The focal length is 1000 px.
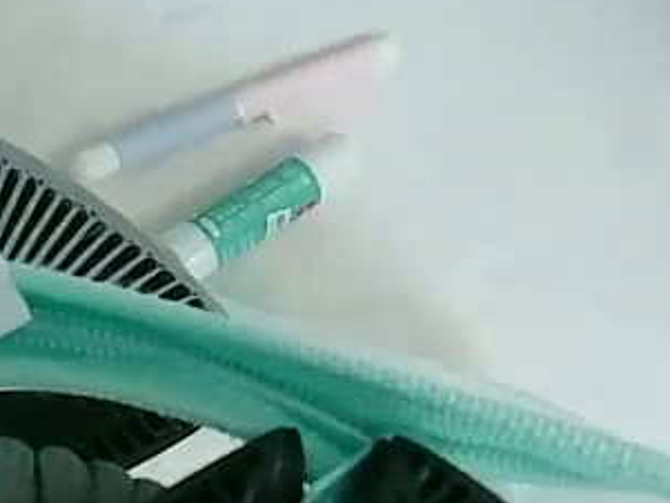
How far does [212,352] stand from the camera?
0.152 m

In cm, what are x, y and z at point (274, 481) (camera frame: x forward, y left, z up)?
(12.1, 0.7, -2.8)

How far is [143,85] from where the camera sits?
342mm

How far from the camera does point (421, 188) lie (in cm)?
37.5

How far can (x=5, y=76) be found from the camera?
0.325 meters

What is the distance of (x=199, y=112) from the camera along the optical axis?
0.346m

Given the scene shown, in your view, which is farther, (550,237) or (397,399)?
(550,237)

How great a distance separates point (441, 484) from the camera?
0.121 meters

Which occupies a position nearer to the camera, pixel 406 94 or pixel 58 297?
pixel 58 297

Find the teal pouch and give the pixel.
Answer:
(515, 430)

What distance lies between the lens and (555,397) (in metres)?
0.376

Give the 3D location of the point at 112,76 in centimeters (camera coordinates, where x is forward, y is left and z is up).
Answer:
(33.8, 7.4, 5.8)

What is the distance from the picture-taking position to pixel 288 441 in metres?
0.130

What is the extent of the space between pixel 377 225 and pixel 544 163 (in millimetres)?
82

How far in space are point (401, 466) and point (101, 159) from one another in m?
0.228

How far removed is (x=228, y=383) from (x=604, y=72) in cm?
31.9

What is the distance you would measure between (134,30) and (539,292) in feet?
0.581
